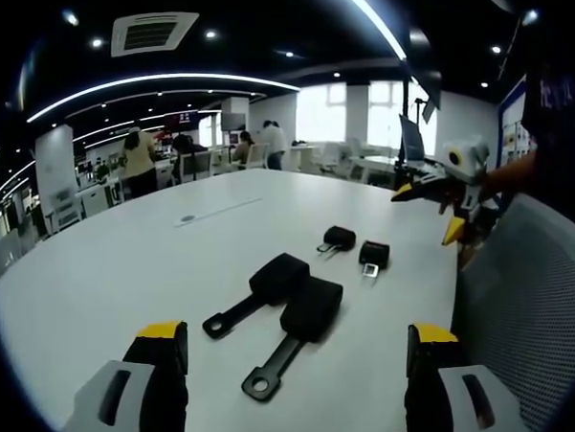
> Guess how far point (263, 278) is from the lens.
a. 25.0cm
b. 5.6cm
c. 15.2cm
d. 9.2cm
a
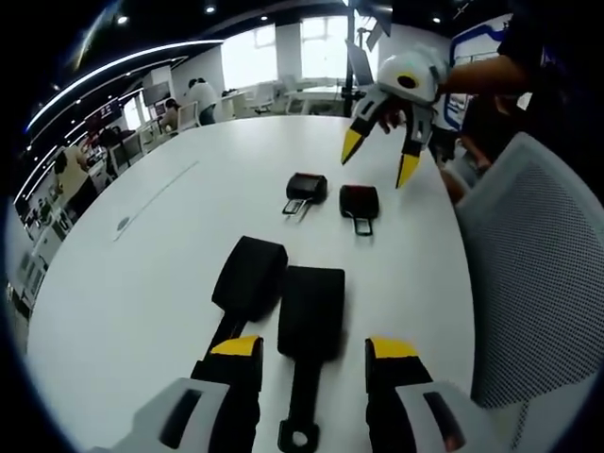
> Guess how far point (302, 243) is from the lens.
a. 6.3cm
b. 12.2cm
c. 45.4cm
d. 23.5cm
d
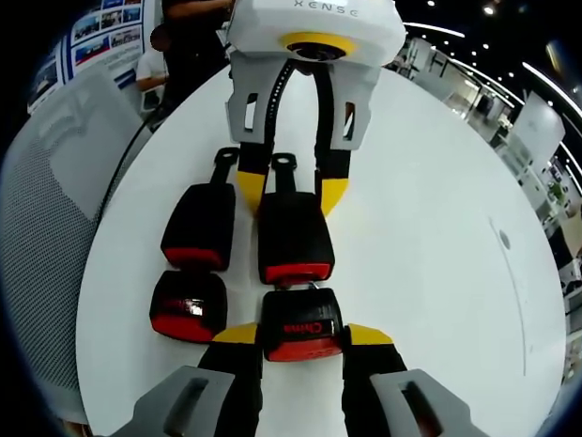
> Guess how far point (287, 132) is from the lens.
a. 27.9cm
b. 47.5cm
a
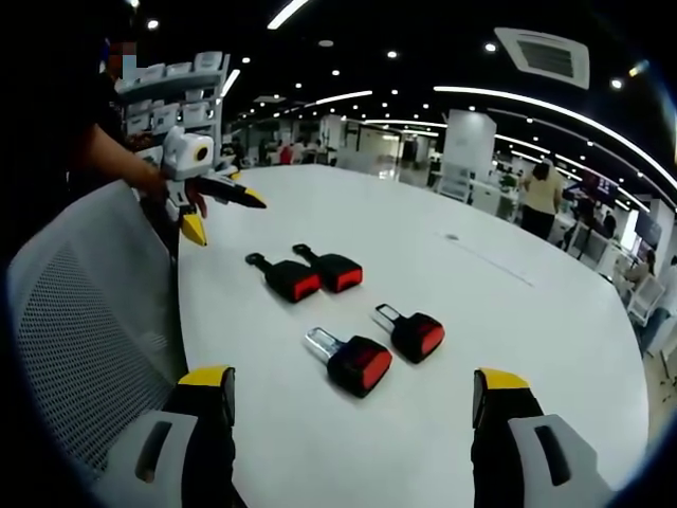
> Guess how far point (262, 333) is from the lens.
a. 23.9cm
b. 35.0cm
a
